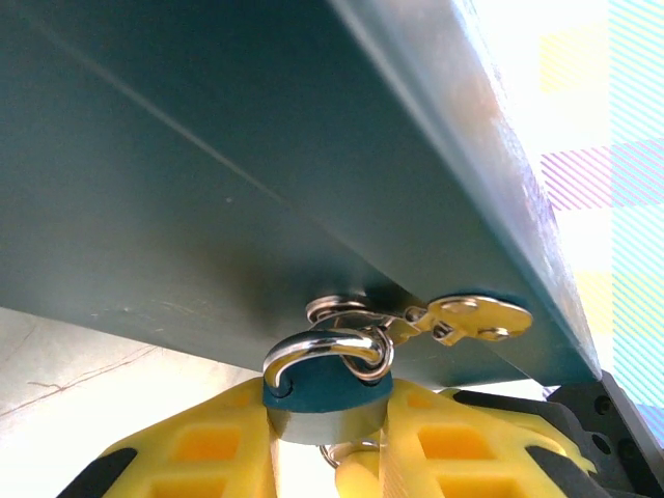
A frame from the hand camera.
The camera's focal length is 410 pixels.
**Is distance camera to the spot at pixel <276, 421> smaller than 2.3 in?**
no

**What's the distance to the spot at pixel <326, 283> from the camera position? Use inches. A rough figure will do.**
Somewhere near 3 in.

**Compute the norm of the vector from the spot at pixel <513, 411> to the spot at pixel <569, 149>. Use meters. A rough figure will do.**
Just about 0.58 m.

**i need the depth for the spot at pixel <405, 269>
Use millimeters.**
That's 55 mm.

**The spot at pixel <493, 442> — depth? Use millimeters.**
Looks like 66 mm.

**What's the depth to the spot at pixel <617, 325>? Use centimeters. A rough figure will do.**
Estimated at 56 cm.

